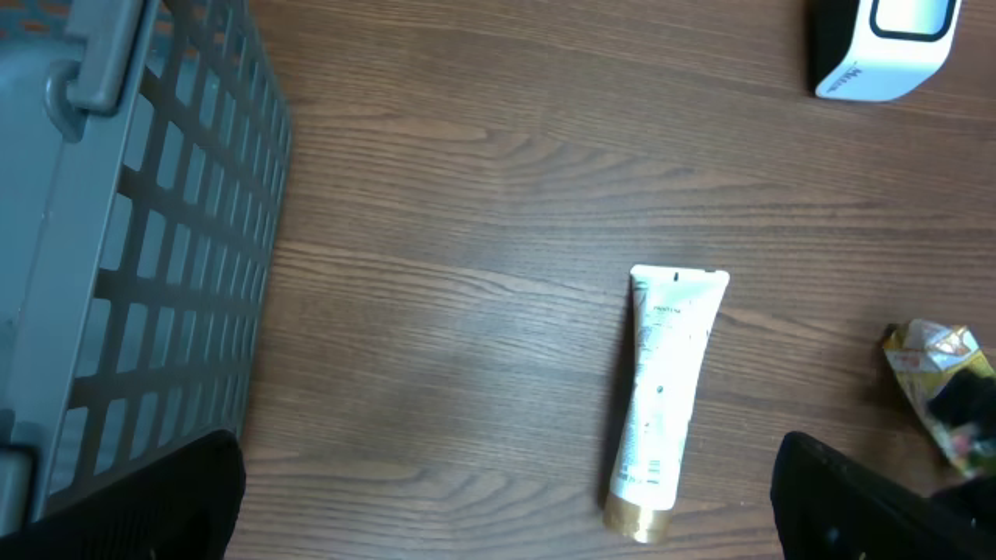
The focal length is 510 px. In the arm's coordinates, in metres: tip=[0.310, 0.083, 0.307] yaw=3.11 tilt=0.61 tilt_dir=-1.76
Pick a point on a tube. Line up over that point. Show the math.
Tube: at (676, 293)
Going straight down, the gripper lands at: (453, 378)
Error right in the picture ≈ 0.173 m
Error up in the picture ≈ 0.069 m
Picture right, in the arm's axes = (cos(yaw), sin(yaw)) = (cos(3.11), sin(3.11)) = (-1.000, 0.032)
Picture up, in the arm's axes = (-sin(yaw), cos(yaw)) = (-0.032, -1.000)
Move = error right · picture right + error up · picture up = 0.173 · (-1.000, 0.032) + 0.069 · (-0.032, -1.000) = (-0.175, -0.063) m
Goal = tip + move = (0.310, 0.083) + (-0.175, -0.063) = (0.135, 0.020) m
Distance to move = √((-0.175)² + (-0.063)²) = 0.186 m
Lined up before the move (within 0.02 m)? 0.186 ≥ 0.02, so no
